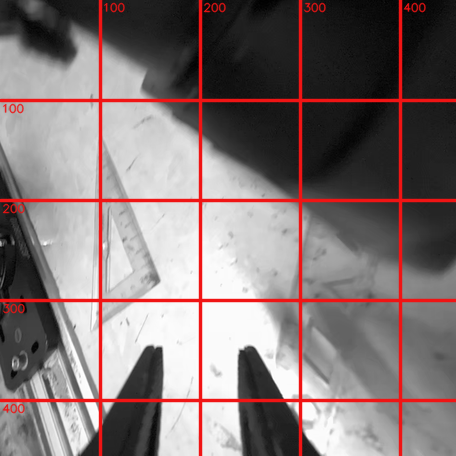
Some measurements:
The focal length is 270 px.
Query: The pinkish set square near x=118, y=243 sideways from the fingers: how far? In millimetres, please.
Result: left 55
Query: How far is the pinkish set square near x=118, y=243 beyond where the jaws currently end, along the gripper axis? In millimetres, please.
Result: 99
